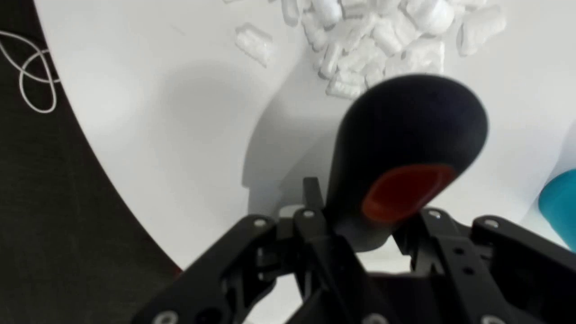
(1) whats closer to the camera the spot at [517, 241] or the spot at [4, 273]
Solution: spot at [517, 241]
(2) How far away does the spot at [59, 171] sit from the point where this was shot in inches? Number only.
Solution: 46.3
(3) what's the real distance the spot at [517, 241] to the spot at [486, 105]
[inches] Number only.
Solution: 8.2
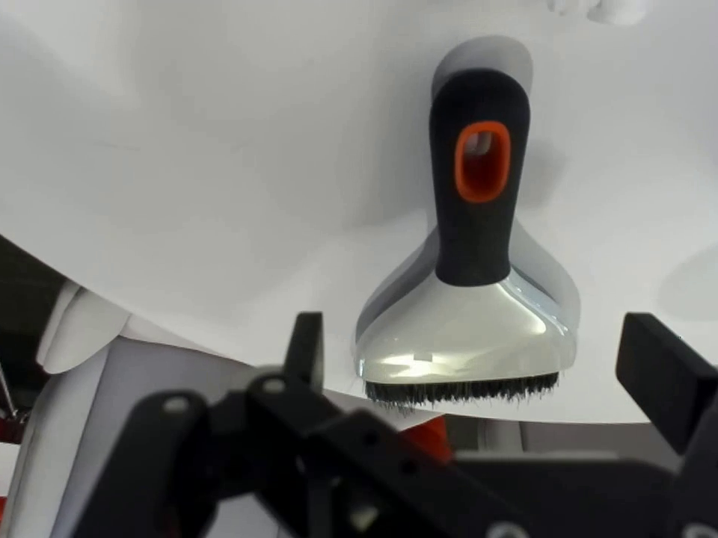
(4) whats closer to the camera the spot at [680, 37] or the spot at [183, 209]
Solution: spot at [680, 37]
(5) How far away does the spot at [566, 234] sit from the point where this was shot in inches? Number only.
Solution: 11.4
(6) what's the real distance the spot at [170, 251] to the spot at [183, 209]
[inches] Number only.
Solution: 1.4
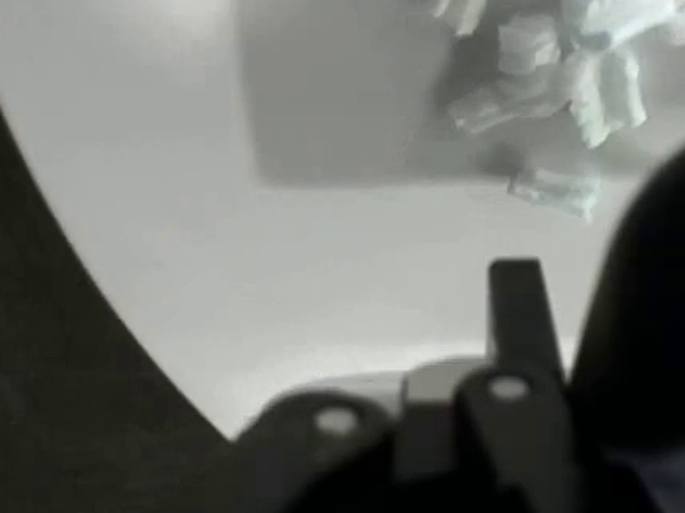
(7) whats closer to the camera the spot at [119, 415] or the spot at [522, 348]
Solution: spot at [522, 348]
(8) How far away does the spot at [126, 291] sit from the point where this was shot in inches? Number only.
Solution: 15.8
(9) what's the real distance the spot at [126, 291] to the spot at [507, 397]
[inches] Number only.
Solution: 11.4
